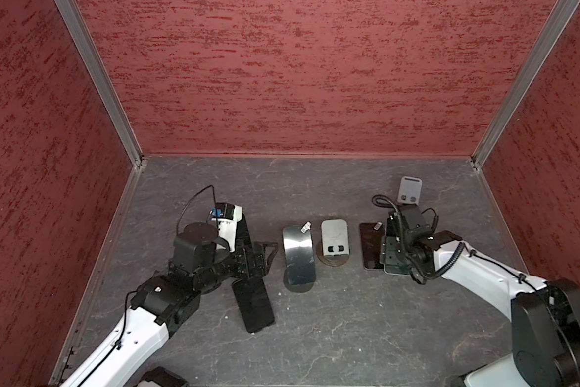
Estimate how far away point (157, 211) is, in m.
1.090
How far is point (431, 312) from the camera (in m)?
0.903
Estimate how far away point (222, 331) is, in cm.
86.5
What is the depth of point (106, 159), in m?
1.080
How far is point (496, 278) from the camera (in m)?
0.530
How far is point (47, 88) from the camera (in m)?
0.818
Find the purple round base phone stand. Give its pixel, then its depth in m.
(410, 192), 1.039 m
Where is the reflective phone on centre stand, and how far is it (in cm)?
(300, 275), 88.9 cm
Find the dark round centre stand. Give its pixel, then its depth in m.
(301, 280), 0.885 m
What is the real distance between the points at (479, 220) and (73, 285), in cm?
115.2
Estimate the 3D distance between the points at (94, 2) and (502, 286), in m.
1.048
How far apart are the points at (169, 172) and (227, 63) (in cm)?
42.8
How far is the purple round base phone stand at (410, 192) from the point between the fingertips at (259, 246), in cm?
50.2
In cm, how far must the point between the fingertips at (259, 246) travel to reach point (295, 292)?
22.2
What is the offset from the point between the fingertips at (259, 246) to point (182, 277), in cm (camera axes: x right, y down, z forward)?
-10.7, 1.9, -19.6
